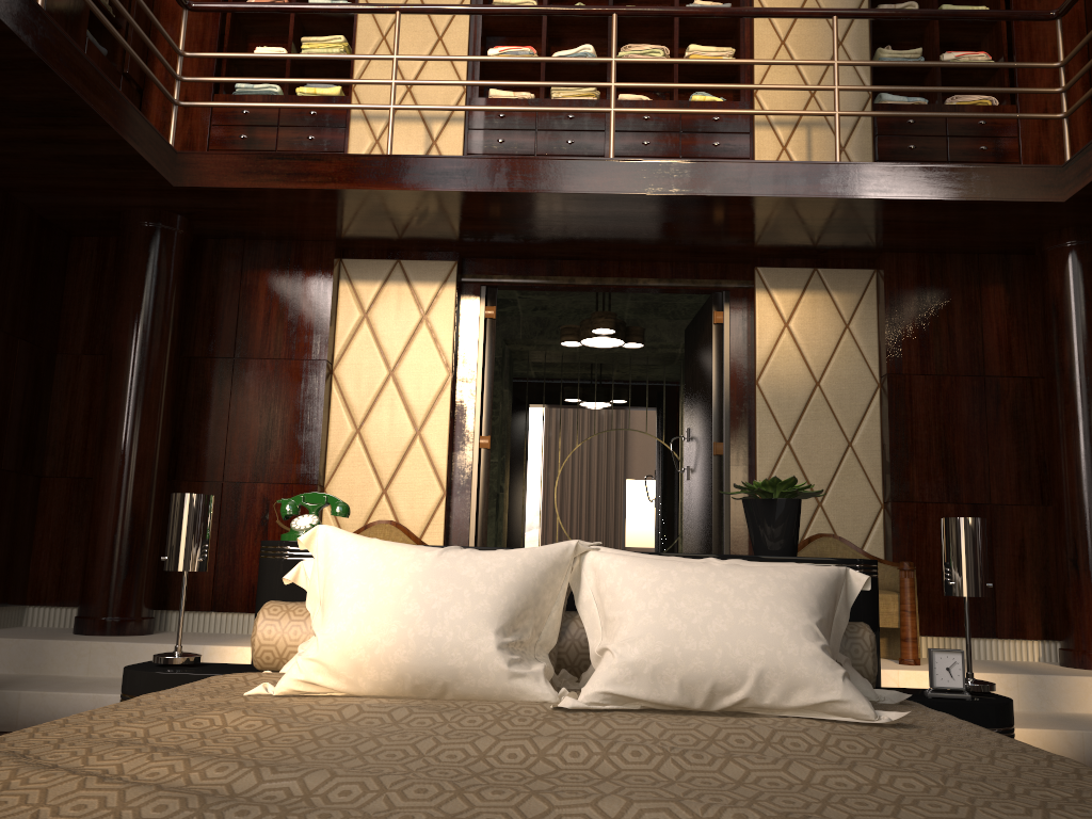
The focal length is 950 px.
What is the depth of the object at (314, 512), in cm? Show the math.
Endpoints: (279, 520), (345, 502)
Actual size ≈ 18.0 cm
Size in the image = √((345 − 279)² + (520 − 502)²) = 68 px
Depth = focal length × actual size ÷ size in the image = 950 × 18.0 ÷ 68 = 251.5 cm
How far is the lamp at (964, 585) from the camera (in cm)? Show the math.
Endpoints: (963, 516), (973, 692)
Actual size ≈ 40.7 cm
Size in the image = √((973 − 963)² + (692 − 516)²) = 176 px
Depth = focal length × actual size ÷ size in the image = 950 × 40.7 ÷ 176 = 219.7 cm
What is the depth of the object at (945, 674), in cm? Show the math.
Endpoints: (948, 649), (948, 698)
Actual size ≈ 10.5 cm
Size in the image = 698 − 649 = 49 px
Depth = focal length × actual size ÷ size in the image = 950 × 10.5 ÷ 49 = 203.6 cm
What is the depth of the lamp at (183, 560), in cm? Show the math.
Endpoints: (190, 492), (175, 666)
Actual size ≈ 40.8 cm
Size in the image = √((190 − 175)² + (666 − 492)²) = 175 px
Depth = focal length × actual size ÷ size in the image = 950 × 40.8 ÷ 175 = 221.5 cm
